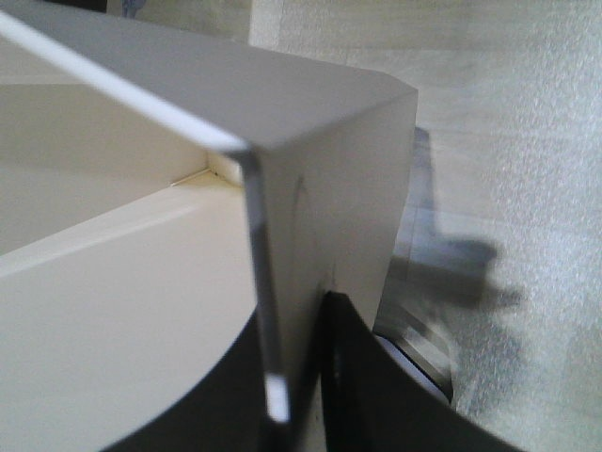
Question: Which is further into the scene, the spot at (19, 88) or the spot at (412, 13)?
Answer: spot at (412, 13)

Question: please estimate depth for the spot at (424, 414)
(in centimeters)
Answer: 6.8

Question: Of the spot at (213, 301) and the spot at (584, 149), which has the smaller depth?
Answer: spot at (213, 301)

